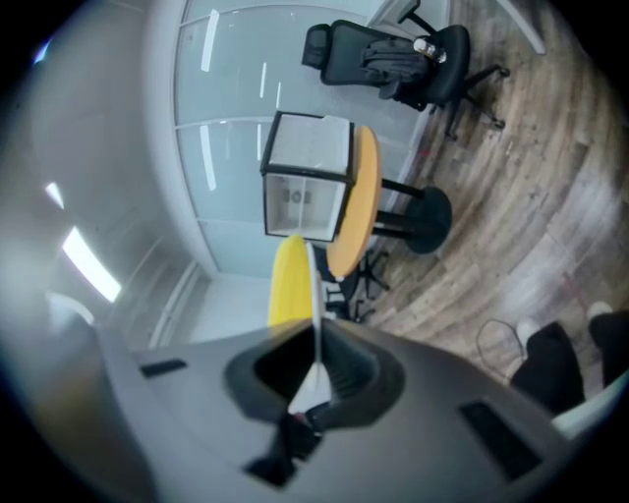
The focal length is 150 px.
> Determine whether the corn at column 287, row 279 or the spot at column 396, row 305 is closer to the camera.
Going with the corn at column 287, row 279.
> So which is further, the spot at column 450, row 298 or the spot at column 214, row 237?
That would be the spot at column 214, row 237.
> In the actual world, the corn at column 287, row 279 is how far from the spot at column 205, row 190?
Close to 1.79 m.
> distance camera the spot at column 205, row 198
About 1.38 m.
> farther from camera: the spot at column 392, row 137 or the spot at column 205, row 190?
The spot at column 205, row 190 sits farther back.
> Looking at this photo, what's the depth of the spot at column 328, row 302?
About 1.75 m from the camera.
